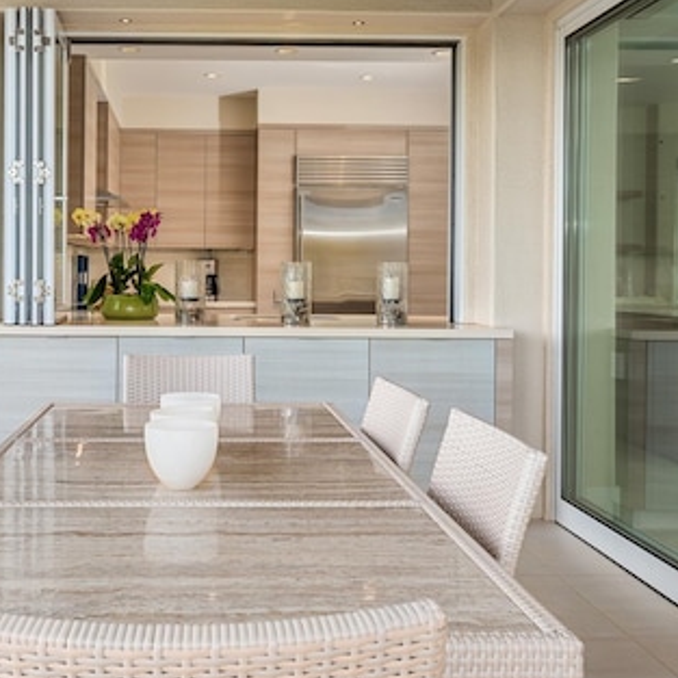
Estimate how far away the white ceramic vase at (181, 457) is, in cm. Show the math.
Endpoints: (180, 416), (180, 490)
True span ~ 13.6 cm
Span in the image = 490 - 416 = 74 px
Focal length ~ 920 px
Depth = focal length * true span / span in the image = 920 * 13.6 / 74 = 169.1 cm
